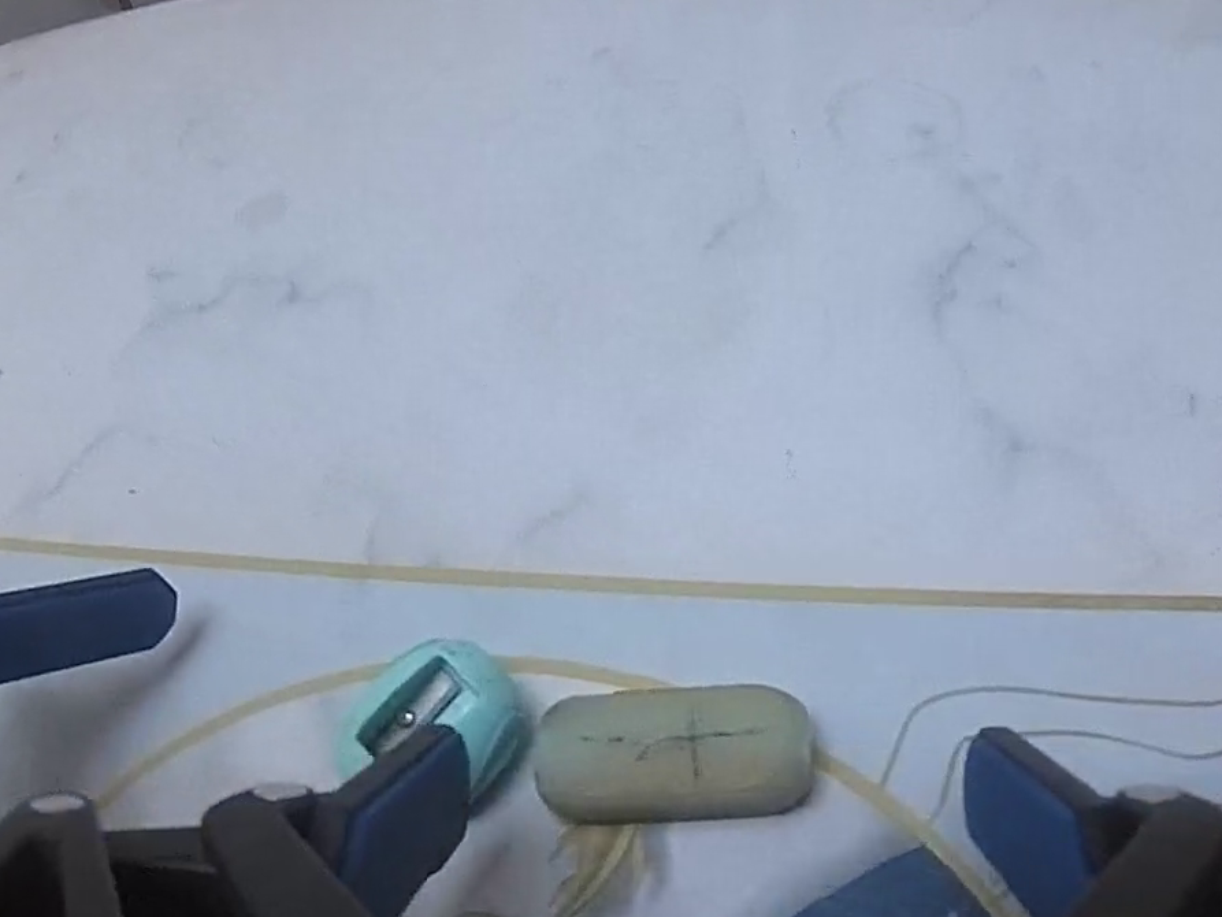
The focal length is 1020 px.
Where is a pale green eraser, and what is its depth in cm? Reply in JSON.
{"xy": [694, 749], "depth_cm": 18.4}
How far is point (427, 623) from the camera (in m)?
0.219
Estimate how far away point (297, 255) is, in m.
0.292
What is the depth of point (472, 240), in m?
0.288
